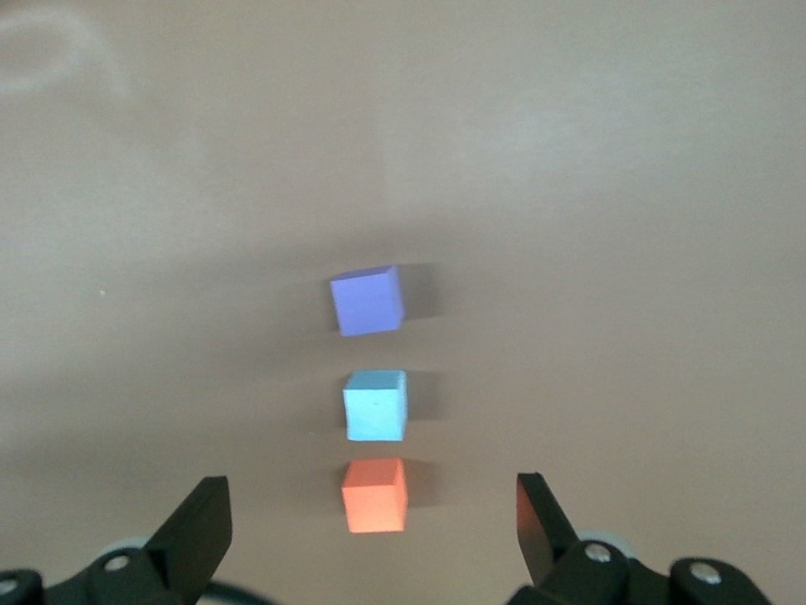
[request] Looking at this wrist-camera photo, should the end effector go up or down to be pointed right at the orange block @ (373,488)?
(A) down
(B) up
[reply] A
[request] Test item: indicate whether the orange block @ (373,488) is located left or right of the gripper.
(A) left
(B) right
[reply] A
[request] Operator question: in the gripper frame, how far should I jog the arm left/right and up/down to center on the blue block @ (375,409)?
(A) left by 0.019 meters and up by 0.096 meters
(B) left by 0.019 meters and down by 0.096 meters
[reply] B
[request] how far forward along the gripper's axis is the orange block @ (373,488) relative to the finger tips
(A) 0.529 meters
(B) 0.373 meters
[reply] B
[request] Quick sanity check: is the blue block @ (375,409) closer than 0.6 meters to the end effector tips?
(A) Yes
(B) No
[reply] A
